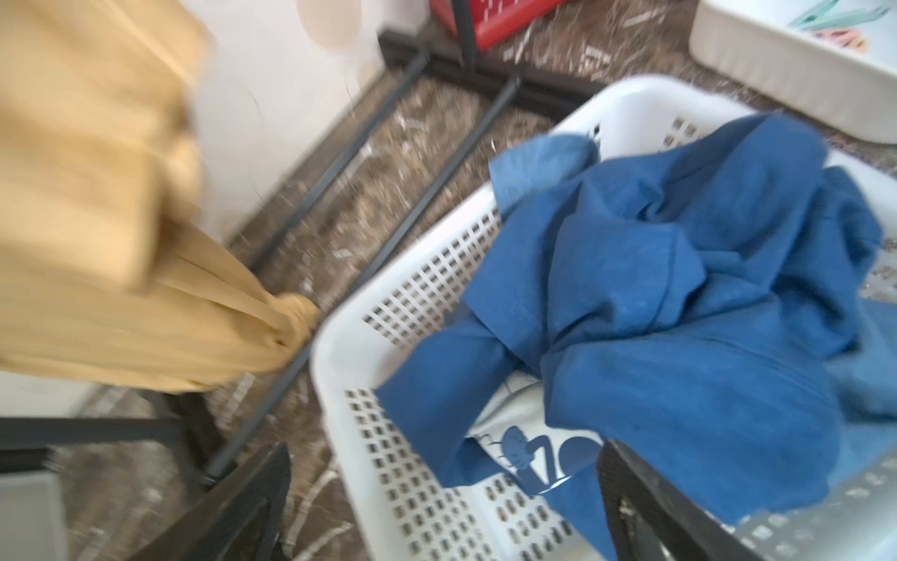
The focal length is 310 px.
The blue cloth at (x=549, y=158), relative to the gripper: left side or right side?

right

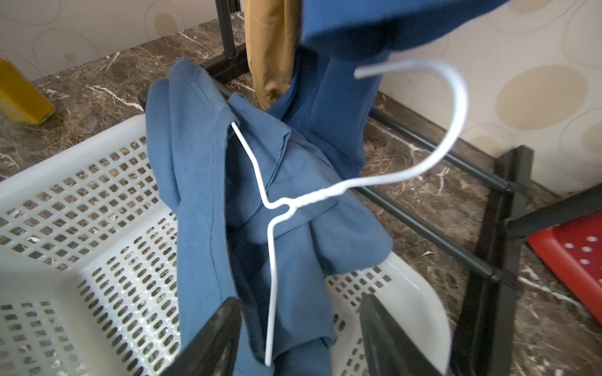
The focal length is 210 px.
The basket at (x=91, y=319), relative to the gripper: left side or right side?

left

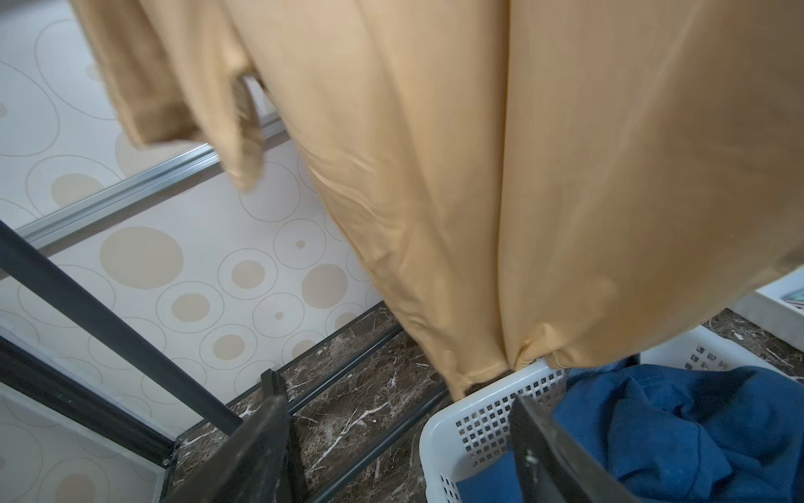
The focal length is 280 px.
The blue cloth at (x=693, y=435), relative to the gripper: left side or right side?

right

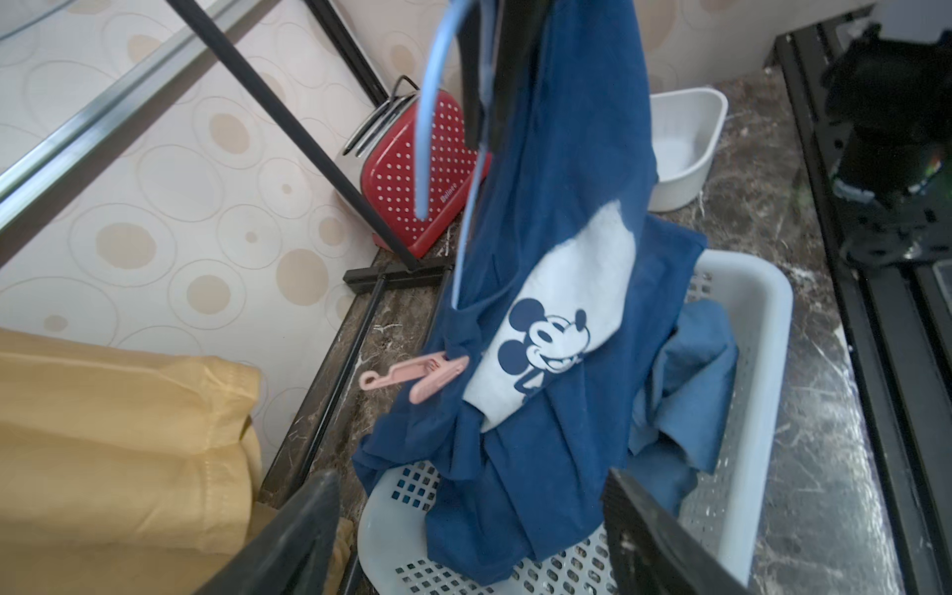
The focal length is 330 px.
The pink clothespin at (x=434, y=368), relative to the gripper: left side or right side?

left

